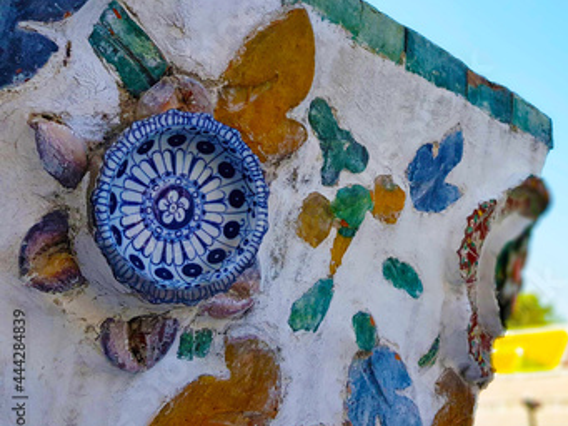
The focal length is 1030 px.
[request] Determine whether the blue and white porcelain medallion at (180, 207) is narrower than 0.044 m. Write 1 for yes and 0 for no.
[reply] 0
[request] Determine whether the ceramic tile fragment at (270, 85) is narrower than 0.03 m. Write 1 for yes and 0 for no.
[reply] 0
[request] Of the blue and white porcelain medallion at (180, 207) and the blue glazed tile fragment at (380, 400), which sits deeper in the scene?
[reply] blue glazed tile fragment
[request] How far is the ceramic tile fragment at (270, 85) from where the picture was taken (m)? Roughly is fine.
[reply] 0.62
